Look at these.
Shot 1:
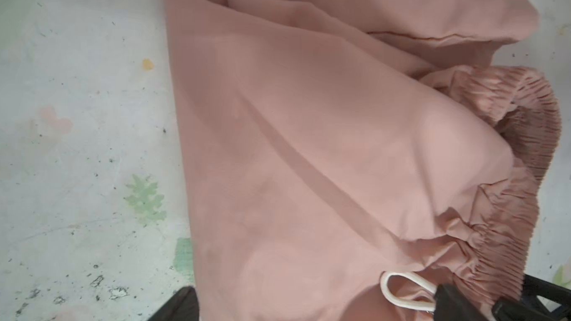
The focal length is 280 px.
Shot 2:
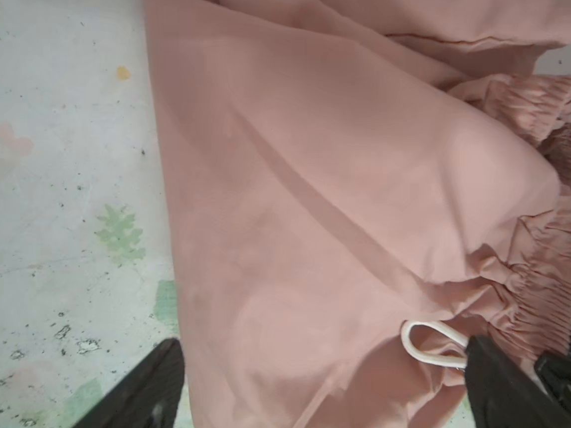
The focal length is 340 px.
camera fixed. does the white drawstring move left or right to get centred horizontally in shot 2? left
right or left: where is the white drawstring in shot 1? right
